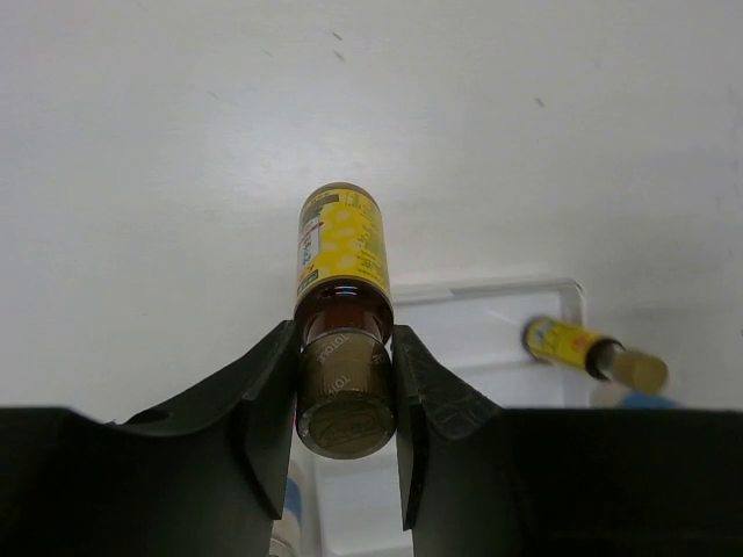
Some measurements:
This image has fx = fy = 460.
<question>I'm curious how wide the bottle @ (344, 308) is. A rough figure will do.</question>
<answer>3 centimeters</answer>
